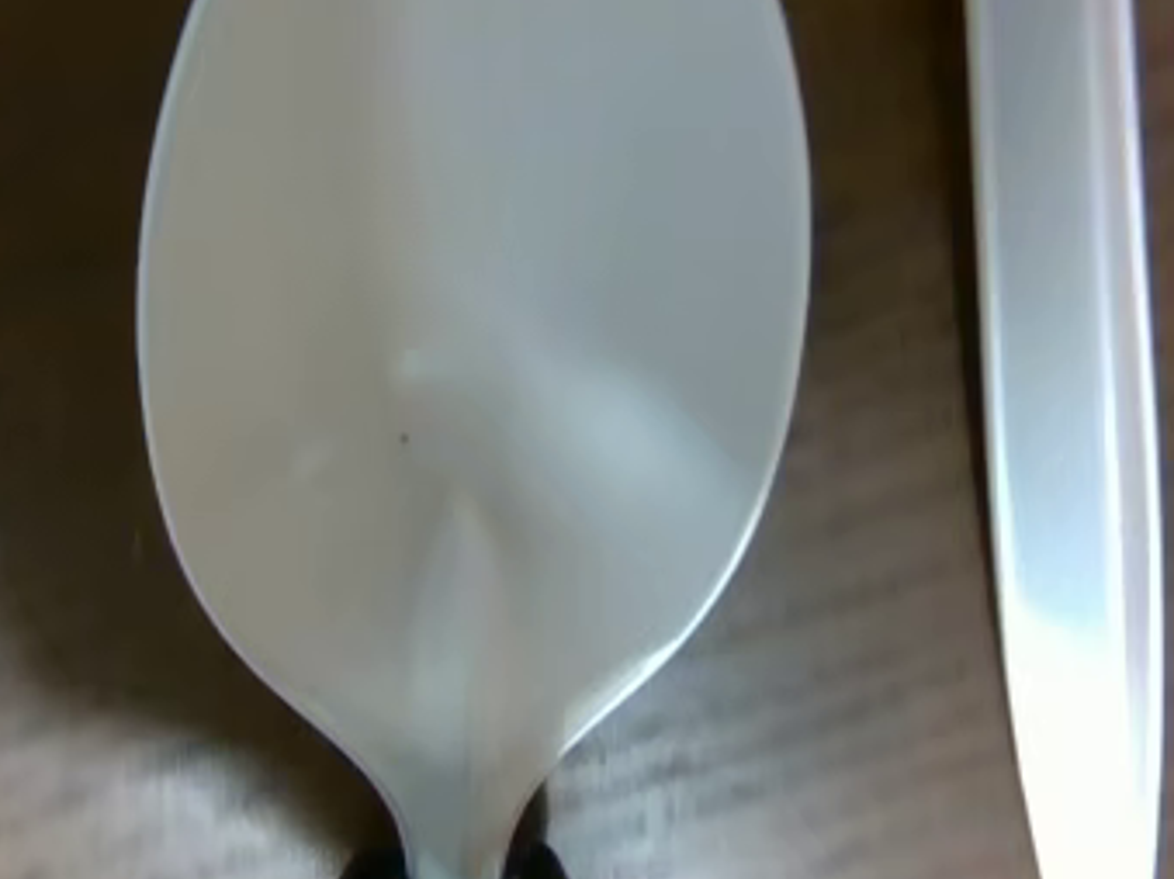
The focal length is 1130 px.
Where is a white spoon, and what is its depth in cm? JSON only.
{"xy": [472, 268], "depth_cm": 7.2}
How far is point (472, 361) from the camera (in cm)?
7.5
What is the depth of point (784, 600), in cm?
8.4
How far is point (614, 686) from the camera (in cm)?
8.7
